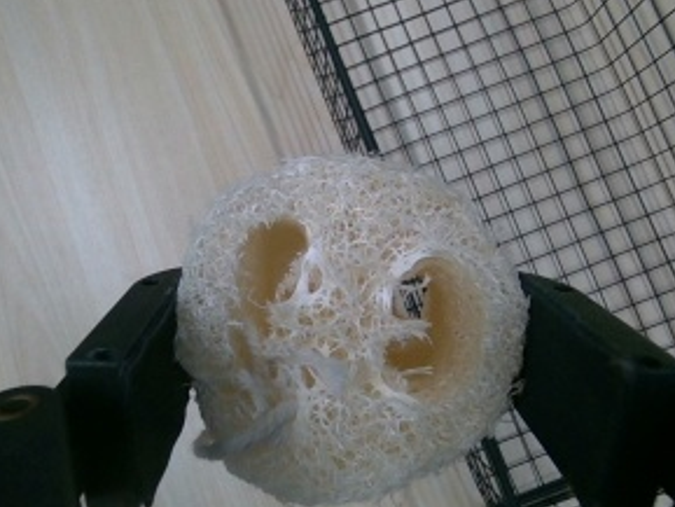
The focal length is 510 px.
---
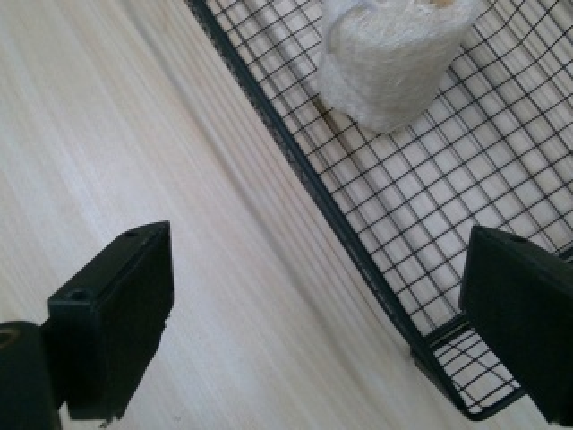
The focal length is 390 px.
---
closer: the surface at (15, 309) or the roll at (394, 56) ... roll at (394, 56)
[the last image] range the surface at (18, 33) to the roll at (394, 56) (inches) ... 9.5
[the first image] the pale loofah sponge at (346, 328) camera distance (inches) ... 3.1
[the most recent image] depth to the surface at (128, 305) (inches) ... 2.9
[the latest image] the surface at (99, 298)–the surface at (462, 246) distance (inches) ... 7.7
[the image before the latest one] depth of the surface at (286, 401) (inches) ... 3.1
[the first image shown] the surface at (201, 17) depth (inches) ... 10.8
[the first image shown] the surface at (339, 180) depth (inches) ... 3.3
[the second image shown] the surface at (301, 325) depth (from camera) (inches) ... 8.4
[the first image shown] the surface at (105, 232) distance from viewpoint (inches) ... 10.2
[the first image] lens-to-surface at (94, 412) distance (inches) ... 2.6
